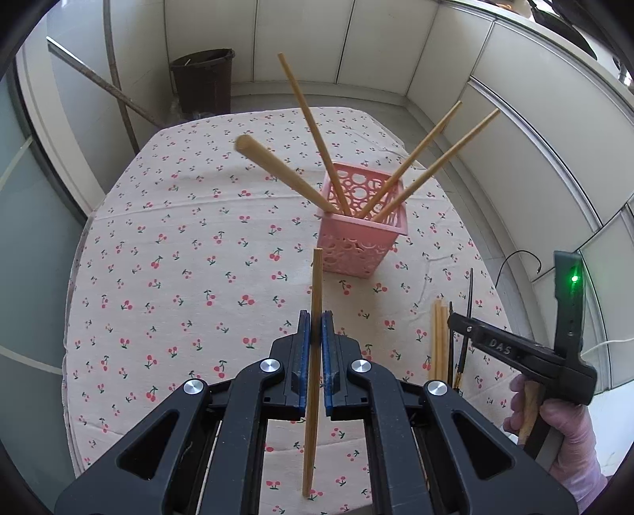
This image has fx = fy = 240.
What's the depth to the spot at pixel <383, 94>?
The spot at pixel <383, 94> has a depth from the camera of 106.8 cm.
Depth reading at the spot at pixel <363, 85>?
The distance between the lens and the spot at pixel <363, 85> is 101.4 cm.
How far back is the spot at pixel <501, 266> relative to the spot at pixel <195, 232>, as seen by the camera?
The spot at pixel <501, 266> is farther from the camera than the spot at pixel <195, 232> by 39.2 cm.
Which of these is closer to the viewer: the spot at pixel <283, 222> or the spot at pixel <214, 144>?
Between the spot at pixel <283, 222> and the spot at pixel <214, 144>, the lens is nearest to the spot at pixel <283, 222>.
Please compute the straight-line distance between the spot at pixel <363, 85> and the spot at pixel <283, 222>.
The Euclidean distance from the spot at pixel <363, 85> to the spot at pixel <283, 222> measures 113.5 cm.
Need depth of the spot at pixel <442, 217> from the camera.
The spot at pixel <442, 217> appears at a camera distance of 35.9 cm.
Report the point-to-point distance between the spot at pixel <195, 232> and the spot at pixel <383, 94>.
Taking depth into account, the spot at pixel <195, 232> and the spot at pixel <383, 94> are 127.0 cm apart.
Judging from the image, how far is the spot at pixel <501, 266> from the spot at pixel <214, 144>?
Measured point to point, the spot at pixel <501, 266> and the spot at pixel <214, 144> are 90.7 cm apart.
